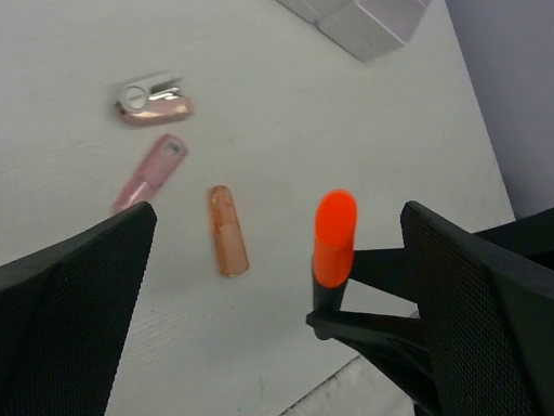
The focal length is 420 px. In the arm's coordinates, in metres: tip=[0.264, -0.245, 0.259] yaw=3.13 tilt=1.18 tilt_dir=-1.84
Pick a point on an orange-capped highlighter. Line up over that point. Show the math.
Orange-capped highlighter: at (338, 210)
Going straight down, the gripper lands at: (124, 256)
Offset right in the image ≈ 0.024 m
Offset up in the image ≈ 0.007 m
Image right, in the arm's axes = (cos(yaw), sin(yaw)) = (cos(3.13), sin(3.13)) = (-1.000, 0.012)
Image up, in the arm's axes = (-sin(yaw), cos(yaw)) = (-0.012, -1.000)
Move = offset right · image right + offset up · image up = 0.024 · (-1.000, 0.012) + 0.007 · (-0.012, -1.000) = (-0.024, -0.007) m
Goal = tip + move = (0.264, -0.245) + (-0.024, -0.007) = (0.240, -0.252) m
Length of the move = √((-0.024)² + (-0.007)²) = 0.025 m
Lined up before moving (within 0.02 m)? 0.025 ≥ 0.02, so no
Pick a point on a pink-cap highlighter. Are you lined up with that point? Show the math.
Pink-cap highlighter: at (170, 151)
Going straight down, the gripper lands at: (124, 256)
Offset right in the image ≈ 0.026 m
Offset up in the image ≈ 0.091 m
Image right, in the arm's axes = (cos(yaw), sin(yaw)) = (cos(3.13), sin(3.13)) = (-1.000, 0.012)
Image up, in the arm's axes = (-sin(yaw), cos(yaw)) = (-0.012, -1.000)
Move = offset right · image right + offset up · image up = 0.026 · (-1.000, 0.012) + 0.091 · (-0.012, -1.000) = (-0.027, -0.091) m
Goal = tip + move = (0.264, -0.245) + (-0.027, -0.091) = (0.237, -0.336) m
Length of the move = √((-0.027)² + (-0.091)²) = 0.095 m
Lined up (within 0.02 m)? 0.095 ≥ 0.02, so no
